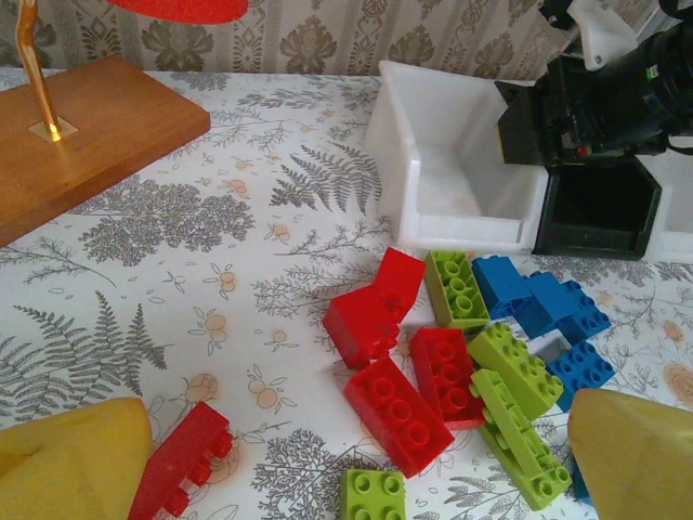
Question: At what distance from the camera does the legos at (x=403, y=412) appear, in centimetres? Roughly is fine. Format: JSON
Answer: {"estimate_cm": 25}

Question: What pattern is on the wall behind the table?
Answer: Ornate damask-style motifs and stripes

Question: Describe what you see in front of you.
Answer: Red, green and blue toy building bricks are scattered on a patterned surface near white and black bins, with a wooden base holding a metal stem at the left and part of a black robotic device at the upper right.

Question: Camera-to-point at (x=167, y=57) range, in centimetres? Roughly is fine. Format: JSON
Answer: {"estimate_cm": 44}

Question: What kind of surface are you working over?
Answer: You are working over a white surface printed with ferns and other plants.

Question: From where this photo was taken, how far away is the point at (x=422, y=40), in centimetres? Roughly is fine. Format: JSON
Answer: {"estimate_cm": 53}

